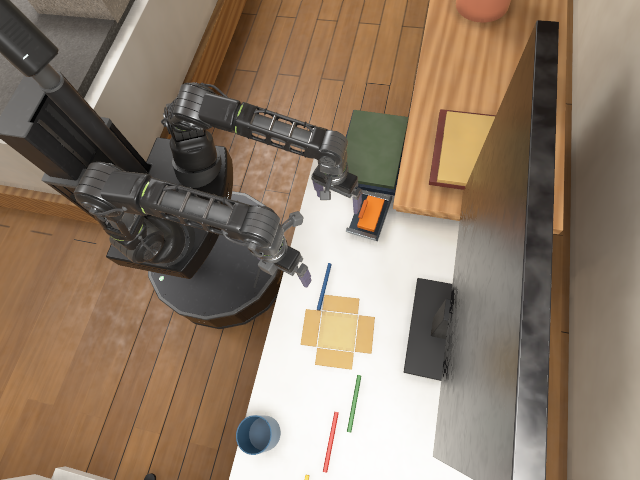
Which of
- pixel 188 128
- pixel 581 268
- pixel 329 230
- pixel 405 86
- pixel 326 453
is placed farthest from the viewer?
pixel 405 86

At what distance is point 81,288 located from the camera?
209.9 centimetres

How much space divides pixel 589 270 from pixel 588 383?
0.44 meters

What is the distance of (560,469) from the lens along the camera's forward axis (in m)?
1.62

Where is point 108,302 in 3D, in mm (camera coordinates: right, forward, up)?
(-1010, 2057, -298)

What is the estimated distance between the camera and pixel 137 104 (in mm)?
1849

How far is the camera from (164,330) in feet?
6.49

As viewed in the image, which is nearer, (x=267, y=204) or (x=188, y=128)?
(x=188, y=128)

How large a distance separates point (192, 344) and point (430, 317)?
1200mm

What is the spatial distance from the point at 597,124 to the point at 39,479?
95.79 inches

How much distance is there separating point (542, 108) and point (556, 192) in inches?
30.17

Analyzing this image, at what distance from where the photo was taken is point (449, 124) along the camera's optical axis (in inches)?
50.51

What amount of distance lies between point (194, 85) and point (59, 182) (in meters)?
0.49

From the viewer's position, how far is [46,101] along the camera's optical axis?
102.0 centimetres

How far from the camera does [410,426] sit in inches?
42.25

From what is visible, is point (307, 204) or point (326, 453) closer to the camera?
point (326, 453)

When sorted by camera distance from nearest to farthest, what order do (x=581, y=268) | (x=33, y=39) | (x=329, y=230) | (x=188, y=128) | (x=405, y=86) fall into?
(x=33, y=39) < (x=188, y=128) < (x=329, y=230) < (x=581, y=268) < (x=405, y=86)

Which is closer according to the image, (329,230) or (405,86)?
(329,230)

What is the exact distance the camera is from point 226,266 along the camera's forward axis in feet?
5.89

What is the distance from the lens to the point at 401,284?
1.21 m

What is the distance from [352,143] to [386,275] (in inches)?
17.20

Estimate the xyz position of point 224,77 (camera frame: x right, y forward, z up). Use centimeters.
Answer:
(-56.1, 252.9, 95.4)

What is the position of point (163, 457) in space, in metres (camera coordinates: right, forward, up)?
(-0.643, 1.771, -0.894)
